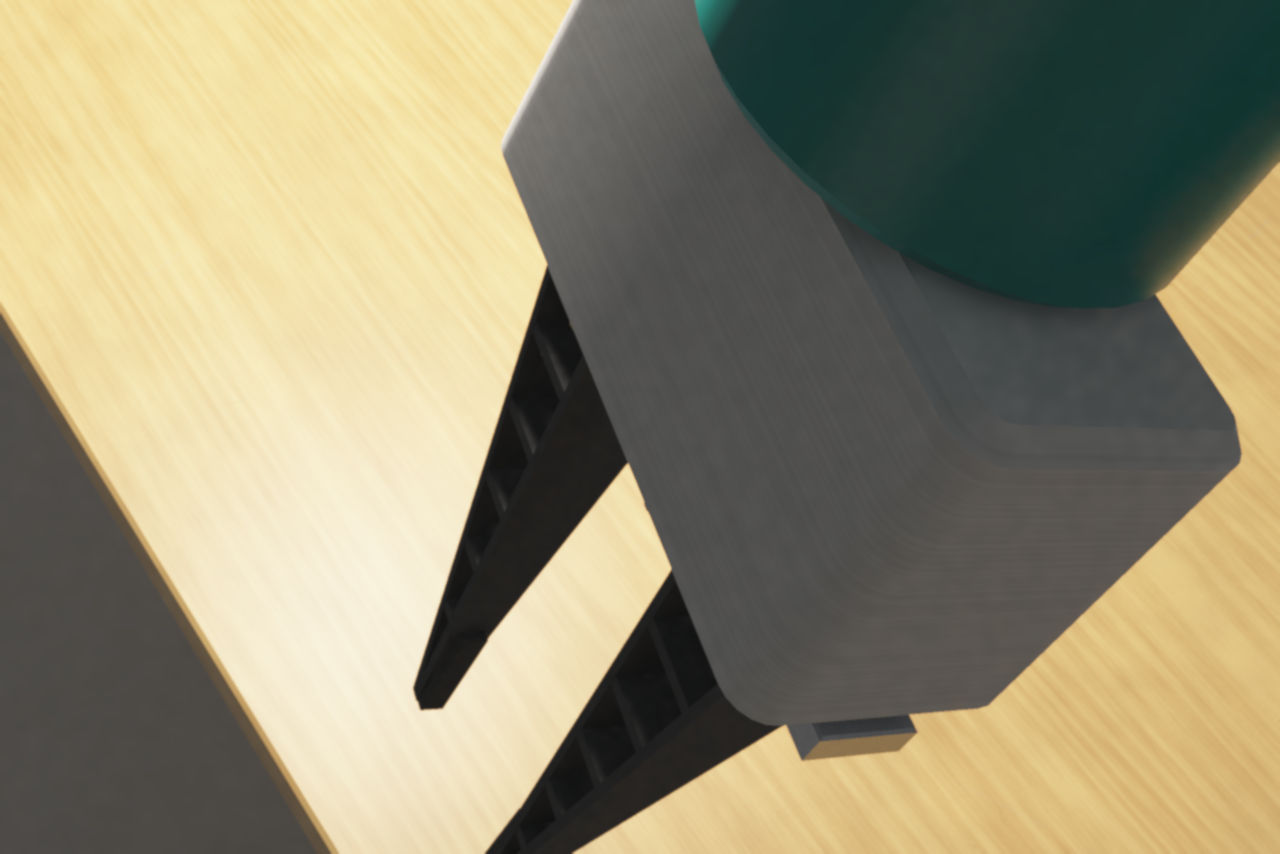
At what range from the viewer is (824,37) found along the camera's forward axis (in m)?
0.19

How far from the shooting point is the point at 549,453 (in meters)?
0.30

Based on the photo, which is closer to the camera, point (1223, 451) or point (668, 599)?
point (1223, 451)

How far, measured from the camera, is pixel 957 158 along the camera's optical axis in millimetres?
192

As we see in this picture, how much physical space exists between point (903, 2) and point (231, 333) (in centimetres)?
60.4

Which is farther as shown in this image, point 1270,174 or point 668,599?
point 1270,174

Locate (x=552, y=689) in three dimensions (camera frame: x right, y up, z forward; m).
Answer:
(-0.033, -0.100, 0.680)

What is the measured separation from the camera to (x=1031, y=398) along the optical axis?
197 millimetres

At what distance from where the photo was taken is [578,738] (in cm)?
28.9

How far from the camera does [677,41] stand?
0.24 metres

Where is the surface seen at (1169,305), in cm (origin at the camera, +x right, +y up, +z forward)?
(24.6, 5.6, 83.0)

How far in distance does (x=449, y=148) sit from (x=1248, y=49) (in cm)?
67.4

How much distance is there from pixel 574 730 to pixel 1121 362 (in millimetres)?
119

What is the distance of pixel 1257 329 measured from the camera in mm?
828

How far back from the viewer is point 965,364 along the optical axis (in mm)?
196

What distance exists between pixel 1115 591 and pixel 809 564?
21.86 inches

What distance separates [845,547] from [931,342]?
26 millimetres

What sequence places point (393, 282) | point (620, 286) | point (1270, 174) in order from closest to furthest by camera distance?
1. point (620, 286)
2. point (393, 282)
3. point (1270, 174)

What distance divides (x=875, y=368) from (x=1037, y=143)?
31 mm

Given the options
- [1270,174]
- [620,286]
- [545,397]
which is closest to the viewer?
[620,286]

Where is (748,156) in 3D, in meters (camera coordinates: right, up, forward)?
(0.014, 0.034, 0.224)

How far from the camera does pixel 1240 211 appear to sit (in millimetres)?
871
